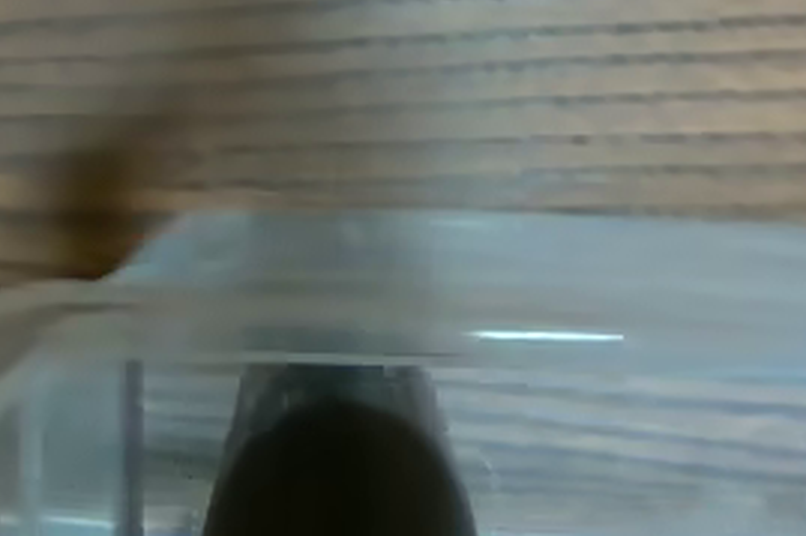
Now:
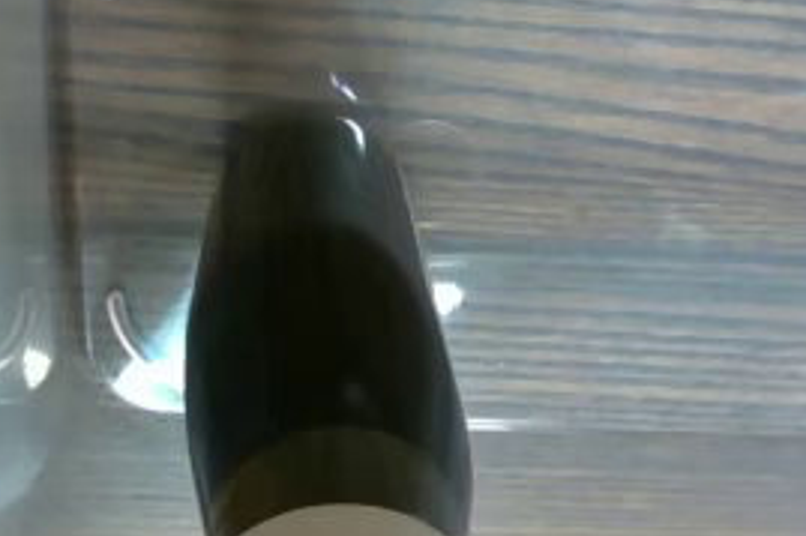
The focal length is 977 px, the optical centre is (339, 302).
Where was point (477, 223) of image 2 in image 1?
[498, 528]
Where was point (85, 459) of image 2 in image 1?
out of view
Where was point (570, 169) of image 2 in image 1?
[576, 484]
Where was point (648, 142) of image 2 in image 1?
[645, 460]
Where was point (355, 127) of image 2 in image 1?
hidden
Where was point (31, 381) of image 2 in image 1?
out of view
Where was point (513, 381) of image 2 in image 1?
out of view
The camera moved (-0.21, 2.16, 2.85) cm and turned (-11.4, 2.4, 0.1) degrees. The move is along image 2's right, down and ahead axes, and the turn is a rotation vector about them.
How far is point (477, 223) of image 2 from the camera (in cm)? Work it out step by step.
Match in image 1: (498, 528)
Lens distortion: small
With the camera's turn undone = (498, 528) rotated by (11.4, -2.4, -0.1) degrees = (453, 329)
Parallax in y = 329 - 223 = 106 px
Pixels from centre = 329 - 302 = 27 px
Depth = (focal length × move down - pixels from centre × move ahead) / parallax = (977 × 2.16 - 27 × 2.85) / 106 = (2110.32 - 76.95) / 106 = 2033.37 / 106 = 19.2 cm
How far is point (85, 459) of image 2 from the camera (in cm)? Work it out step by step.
Match in image 1: out of view, so can't triangulate
Estimated depth ≈ 20.3 cm
